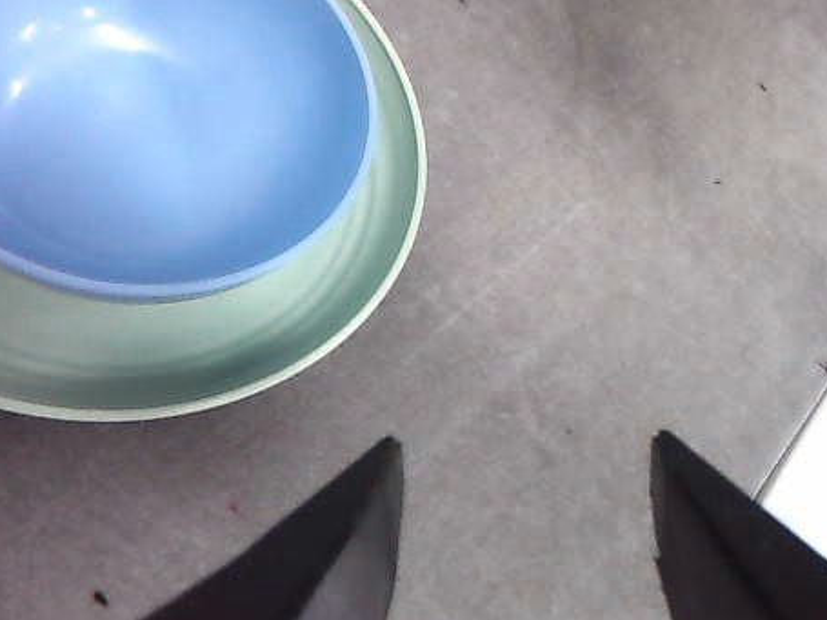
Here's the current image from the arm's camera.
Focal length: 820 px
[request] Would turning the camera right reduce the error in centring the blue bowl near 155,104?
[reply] no
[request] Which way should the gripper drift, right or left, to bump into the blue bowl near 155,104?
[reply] left
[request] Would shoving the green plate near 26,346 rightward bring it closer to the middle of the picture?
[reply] yes
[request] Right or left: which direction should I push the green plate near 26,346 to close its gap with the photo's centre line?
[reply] right
